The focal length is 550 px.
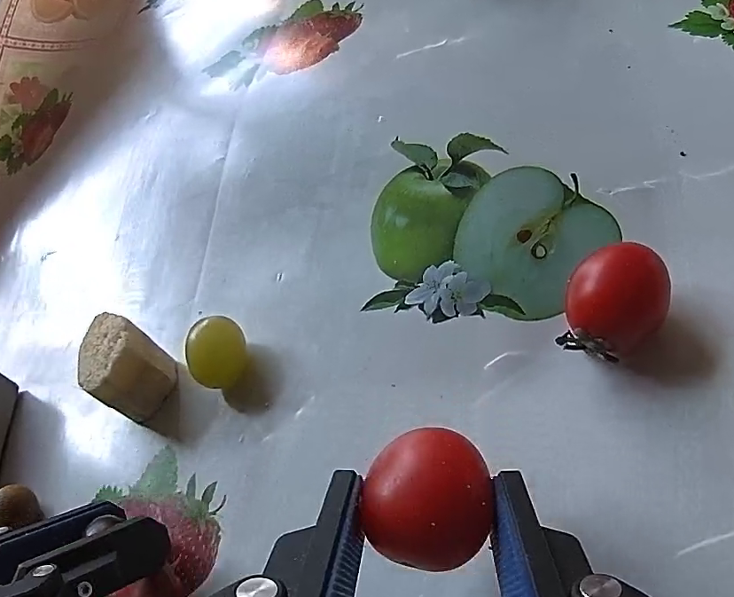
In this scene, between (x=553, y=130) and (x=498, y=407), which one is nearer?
(x=498, y=407)

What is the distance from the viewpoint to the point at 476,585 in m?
0.126

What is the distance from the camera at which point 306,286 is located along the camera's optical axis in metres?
0.208

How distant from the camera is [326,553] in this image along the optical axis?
0.088m

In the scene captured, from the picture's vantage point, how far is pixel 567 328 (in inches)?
6.28

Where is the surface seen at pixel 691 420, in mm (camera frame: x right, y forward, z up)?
(88, 126, -32)

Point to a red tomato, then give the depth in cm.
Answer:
(427, 499), 10.4 cm

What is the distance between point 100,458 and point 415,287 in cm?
15.2

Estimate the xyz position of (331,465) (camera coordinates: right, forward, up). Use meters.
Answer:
(-0.012, 0.166, -0.052)

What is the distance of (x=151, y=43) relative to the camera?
35.4 cm

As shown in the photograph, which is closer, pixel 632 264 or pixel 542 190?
pixel 632 264

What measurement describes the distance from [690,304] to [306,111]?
19.0 cm

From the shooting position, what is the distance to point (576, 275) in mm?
146

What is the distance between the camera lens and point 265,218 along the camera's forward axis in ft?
0.762

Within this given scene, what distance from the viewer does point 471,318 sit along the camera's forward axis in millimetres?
174

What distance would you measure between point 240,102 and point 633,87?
0.194m

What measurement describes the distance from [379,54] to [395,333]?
0.152m

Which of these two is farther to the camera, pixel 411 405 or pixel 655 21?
pixel 655 21
